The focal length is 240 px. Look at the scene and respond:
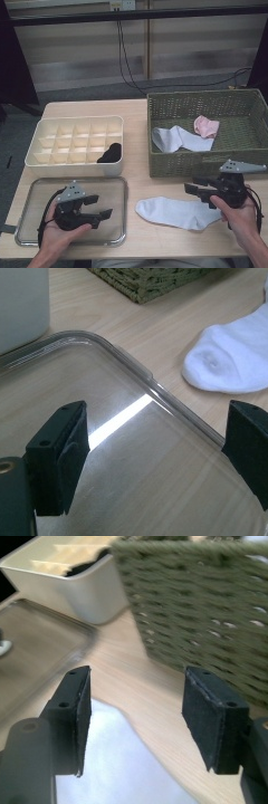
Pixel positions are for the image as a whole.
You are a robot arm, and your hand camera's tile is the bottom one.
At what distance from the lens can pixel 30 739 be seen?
6.1cm

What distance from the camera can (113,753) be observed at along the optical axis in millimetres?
196

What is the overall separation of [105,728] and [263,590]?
0.156 metres

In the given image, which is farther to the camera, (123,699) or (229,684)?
(123,699)

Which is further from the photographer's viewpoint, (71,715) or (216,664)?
(216,664)

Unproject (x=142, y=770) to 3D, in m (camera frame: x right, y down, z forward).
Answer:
(0.006, 0.074, 0.179)

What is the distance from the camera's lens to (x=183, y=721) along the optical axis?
0.644ft

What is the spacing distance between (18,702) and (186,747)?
194 millimetres

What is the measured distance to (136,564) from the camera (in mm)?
172

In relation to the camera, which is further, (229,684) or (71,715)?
(229,684)

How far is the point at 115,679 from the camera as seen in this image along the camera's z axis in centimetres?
25.0

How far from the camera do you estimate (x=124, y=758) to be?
0.624 feet

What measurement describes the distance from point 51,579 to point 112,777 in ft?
0.803

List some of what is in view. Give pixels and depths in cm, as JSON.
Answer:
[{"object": "tray", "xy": [76, 641], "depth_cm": 31.5}]

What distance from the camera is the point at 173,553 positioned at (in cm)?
14.4

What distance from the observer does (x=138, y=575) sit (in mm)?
179

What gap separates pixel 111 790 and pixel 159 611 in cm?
14.0

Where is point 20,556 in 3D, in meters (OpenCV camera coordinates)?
(-0.224, -0.224, 0.460)
